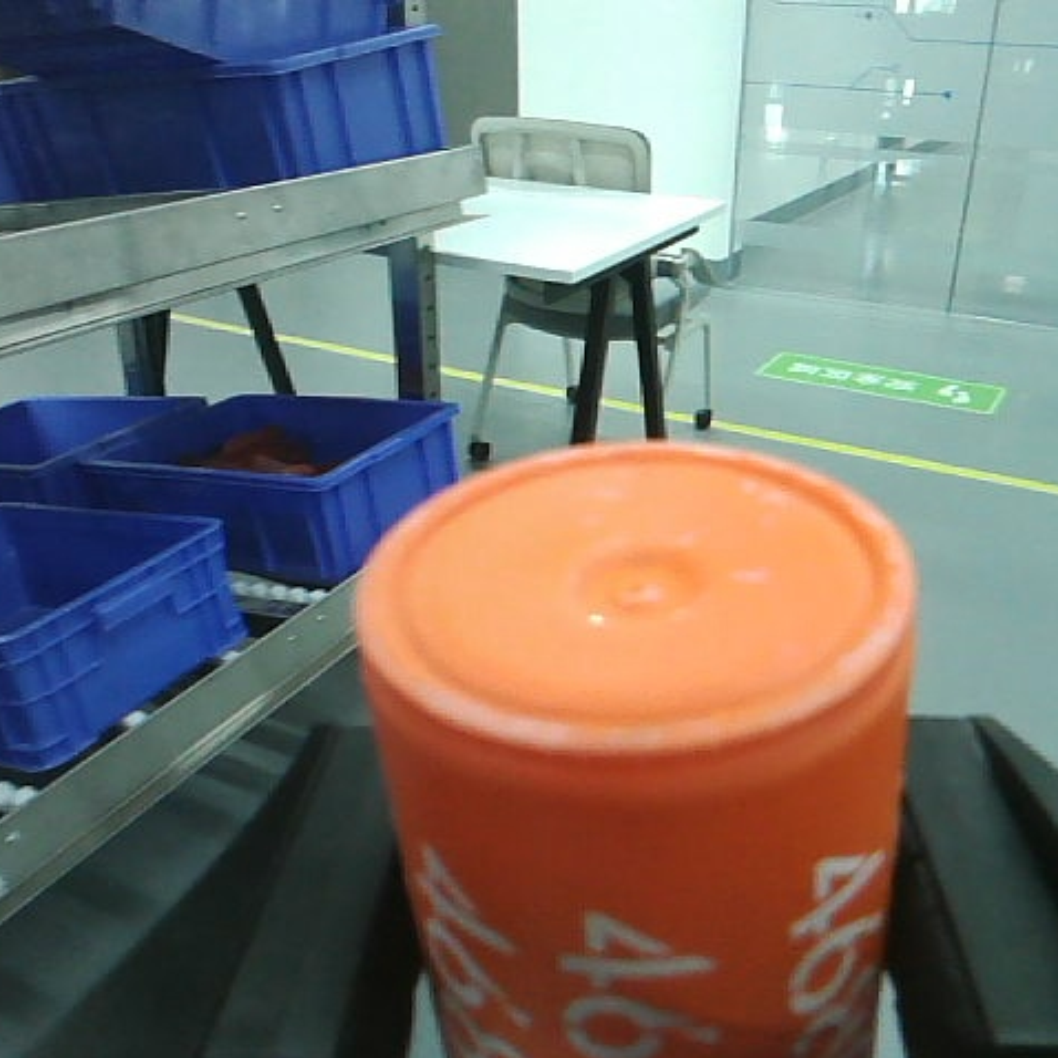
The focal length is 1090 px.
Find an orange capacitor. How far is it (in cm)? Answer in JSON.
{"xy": [636, 733], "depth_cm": 7.1}
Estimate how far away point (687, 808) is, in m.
0.07
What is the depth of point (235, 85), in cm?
127.5
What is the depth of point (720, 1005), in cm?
8.1
